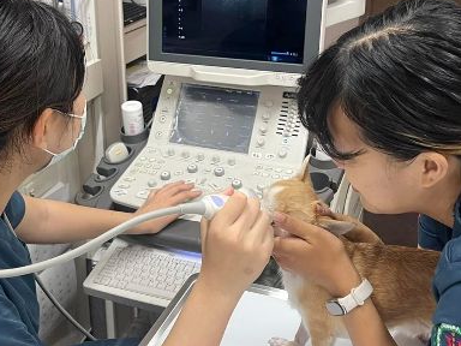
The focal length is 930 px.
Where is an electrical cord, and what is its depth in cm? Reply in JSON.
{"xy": [91, 245], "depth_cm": 135.7}
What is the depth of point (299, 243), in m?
1.464
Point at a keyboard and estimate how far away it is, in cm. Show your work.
Position in the image: (141, 273)
Opposite edges: (85, 278), (198, 269)
Size in the image = sqrt((198 - 85)^2 + (278 - 269)^2) = 113 px
Real size: about 22.8 cm
Depth = focal length * real size / size in the image = 930 * 22.8 / 113 = 187.6 cm
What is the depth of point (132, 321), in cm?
229.5
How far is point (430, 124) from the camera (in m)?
1.283
